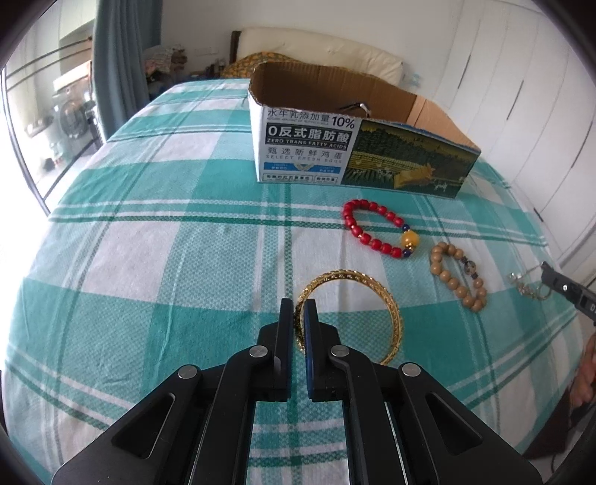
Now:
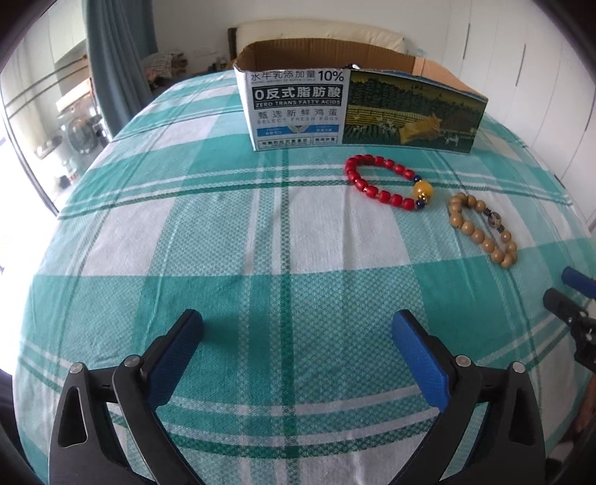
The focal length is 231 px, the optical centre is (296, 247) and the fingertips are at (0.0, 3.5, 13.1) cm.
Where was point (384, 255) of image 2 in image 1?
[372, 300]
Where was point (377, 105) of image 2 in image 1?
[379, 153]
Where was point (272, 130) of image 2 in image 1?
[278, 165]
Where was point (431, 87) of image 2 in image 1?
[431, 140]
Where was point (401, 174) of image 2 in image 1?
[392, 221]
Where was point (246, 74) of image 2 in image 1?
[264, 108]
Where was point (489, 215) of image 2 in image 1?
[465, 262]
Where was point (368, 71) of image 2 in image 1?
[378, 122]
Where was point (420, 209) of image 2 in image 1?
[406, 257]
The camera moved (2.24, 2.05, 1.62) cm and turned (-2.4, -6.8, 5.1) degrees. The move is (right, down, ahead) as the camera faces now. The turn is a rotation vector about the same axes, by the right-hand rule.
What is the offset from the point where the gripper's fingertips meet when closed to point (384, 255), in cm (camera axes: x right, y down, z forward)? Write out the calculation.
In image 1: (372, 300)
Lens distortion: small
With the camera's turn undone = (372, 300) rotated by (2.4, 6.8, -5.1) degrees = (407, 284)
Disparity in y = 284 - 255 = 29 px
Pixels from centre = 284 - 247 = 37 px
Depth = (focal length · move down - pixels from centre · move ahead) / disparity = (231 · 2.05 - 37 · 1.62) / 29 = (473.55 - 59.94) / 29 = 413.61 / 29 = 14.3 cm
Right of the camera ≈ 5.8 cm
Down from the camera ≈ 0.6 cm
From the fingertips = (right, down, depth) - fingertips = (5.8, 0.6, 14.3) - (0.0, 3.5, 13.1) = (5.8, -2.9, 1.2) cm
Between the fingers? no
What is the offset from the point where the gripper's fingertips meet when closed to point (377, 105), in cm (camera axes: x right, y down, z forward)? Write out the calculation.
In image 1: (379, 153)
Lens distortion: too large to triangulate
Depth ≈ 17.3 cm
Right of the camera ≈ 7.4 cm
Down from the camera ≈ -13.0 cm
From the fingertips = (right, down, depth) - fingertips = (7.4, -13.0, 17.3) - (0.0, 3.5, 13.1) = (7.4, -16.5, 4.2) cm
Between the fingers? no
